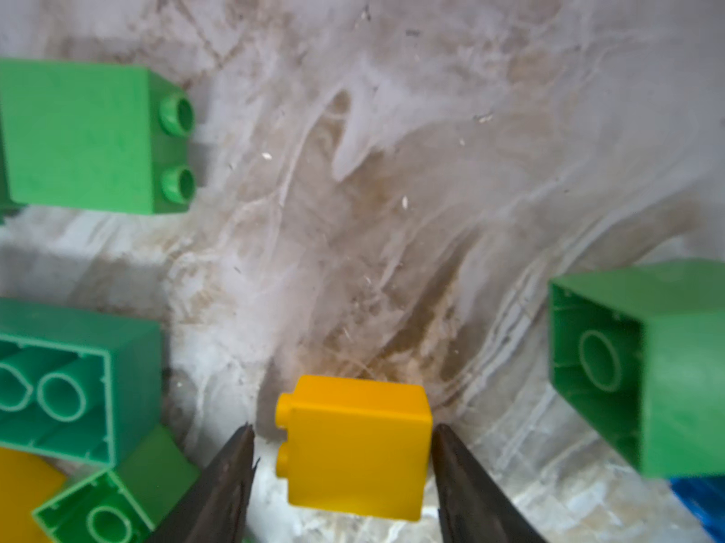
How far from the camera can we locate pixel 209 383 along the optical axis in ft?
0.320

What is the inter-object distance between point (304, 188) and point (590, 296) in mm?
74

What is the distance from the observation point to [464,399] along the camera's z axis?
9.6cm

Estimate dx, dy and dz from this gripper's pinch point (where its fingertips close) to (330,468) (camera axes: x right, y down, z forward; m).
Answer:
(-0.002, 0.001, -0.010)

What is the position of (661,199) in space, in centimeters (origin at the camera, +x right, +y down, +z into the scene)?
(7.7, -1.8, 8.4)

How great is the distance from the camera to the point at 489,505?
65 mm

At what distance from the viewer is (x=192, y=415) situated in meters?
0.100

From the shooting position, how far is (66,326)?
7.8cm

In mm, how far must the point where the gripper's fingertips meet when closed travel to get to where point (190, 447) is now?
54

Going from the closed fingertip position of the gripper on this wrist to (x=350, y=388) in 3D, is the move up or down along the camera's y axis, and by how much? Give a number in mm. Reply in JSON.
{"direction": "up", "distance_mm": 17}

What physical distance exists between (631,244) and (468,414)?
0.207 feet

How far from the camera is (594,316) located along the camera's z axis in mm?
84

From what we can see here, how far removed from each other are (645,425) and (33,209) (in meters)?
0.164

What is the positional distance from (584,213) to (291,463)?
4.02 inches

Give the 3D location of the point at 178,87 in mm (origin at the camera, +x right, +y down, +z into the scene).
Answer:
(-48, -45, 76)

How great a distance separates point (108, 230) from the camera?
0.088m

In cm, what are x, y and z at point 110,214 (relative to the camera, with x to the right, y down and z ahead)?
(-7.6, -1.6, 8.8)

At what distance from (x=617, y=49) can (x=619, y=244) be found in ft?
0.148

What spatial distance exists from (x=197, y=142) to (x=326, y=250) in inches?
1.81

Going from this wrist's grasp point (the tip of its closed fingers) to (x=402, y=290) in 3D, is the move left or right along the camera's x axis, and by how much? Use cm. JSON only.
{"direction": "right", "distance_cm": 1.8}

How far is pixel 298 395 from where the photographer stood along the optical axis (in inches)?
3.35

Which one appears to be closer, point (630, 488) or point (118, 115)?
point (118, 115)

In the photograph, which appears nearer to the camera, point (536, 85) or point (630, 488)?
point (536, 85)

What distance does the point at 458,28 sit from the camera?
3.02 inches
